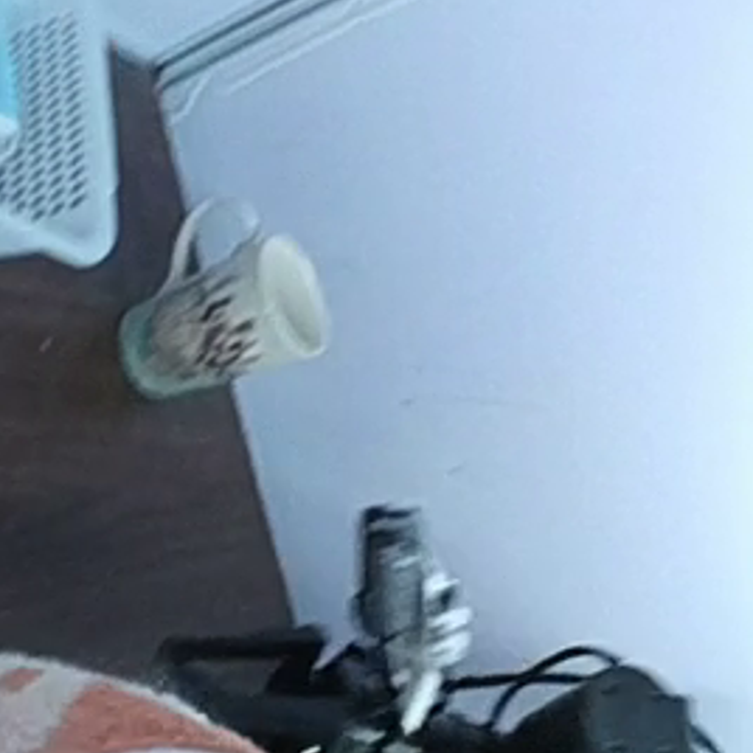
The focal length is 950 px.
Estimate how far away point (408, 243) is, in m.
0.860
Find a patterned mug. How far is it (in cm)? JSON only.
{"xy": [243, 316], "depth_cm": 65.9}
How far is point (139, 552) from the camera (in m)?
0.653
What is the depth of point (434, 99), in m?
0.864
